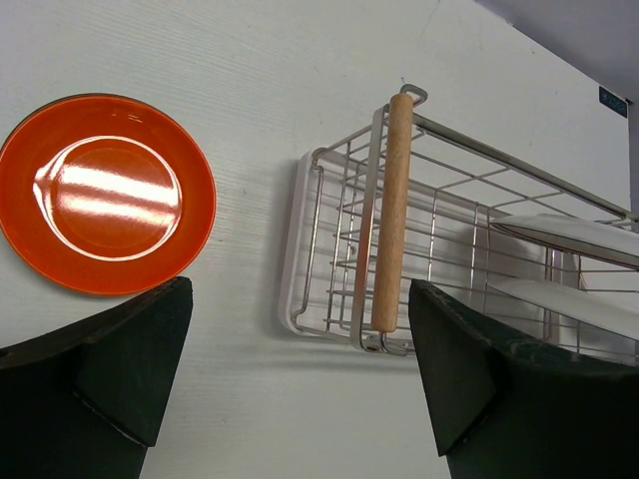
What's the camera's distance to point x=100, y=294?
308mm
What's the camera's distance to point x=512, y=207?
572mm
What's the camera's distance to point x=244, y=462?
353mm
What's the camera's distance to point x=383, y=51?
472mm
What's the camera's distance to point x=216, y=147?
364mm
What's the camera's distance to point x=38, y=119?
275mm
